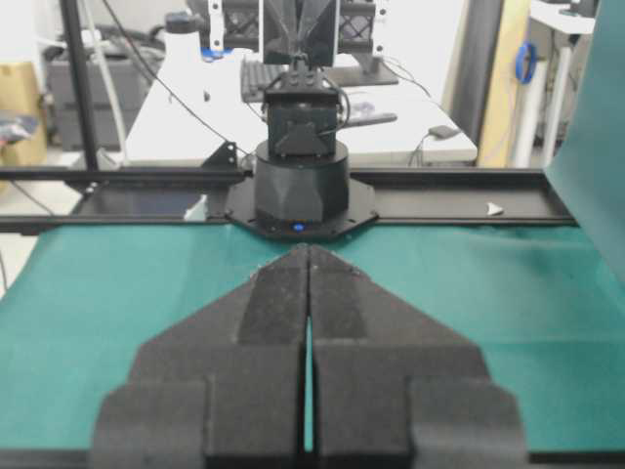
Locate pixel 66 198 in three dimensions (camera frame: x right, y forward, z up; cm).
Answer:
(-36.7, 96.3, 6.8)

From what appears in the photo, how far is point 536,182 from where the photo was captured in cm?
97.3

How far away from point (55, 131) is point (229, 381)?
11.520ft

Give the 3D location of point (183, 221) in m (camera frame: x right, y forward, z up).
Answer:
(-0.164, 0.830, 0.029)

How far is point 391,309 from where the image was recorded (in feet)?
0.36

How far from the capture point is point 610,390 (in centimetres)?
56.4

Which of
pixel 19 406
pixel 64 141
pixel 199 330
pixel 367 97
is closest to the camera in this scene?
pixel 199 330

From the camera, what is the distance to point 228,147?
3.246 feet

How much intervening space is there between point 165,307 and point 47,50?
3.00 m

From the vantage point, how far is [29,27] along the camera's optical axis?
317.6cm

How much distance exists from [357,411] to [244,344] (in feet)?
0.07

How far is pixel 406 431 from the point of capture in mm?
79

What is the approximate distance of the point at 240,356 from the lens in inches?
3.60

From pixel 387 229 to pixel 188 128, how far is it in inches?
21.63

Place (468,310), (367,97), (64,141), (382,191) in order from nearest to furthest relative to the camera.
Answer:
(468,310) < (382,191) < (367,97) < (64,141)

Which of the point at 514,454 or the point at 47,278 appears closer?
the point at 514,454

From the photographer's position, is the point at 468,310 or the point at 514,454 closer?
the point at 514,454

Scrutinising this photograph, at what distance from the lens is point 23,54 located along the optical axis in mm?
3151

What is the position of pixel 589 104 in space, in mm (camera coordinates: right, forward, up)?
(337, 761, 168)

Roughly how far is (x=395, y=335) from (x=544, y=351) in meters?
0.56

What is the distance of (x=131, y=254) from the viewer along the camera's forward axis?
0.76m

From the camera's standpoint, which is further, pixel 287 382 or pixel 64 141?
pixel 64 141

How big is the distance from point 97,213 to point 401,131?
634 mm
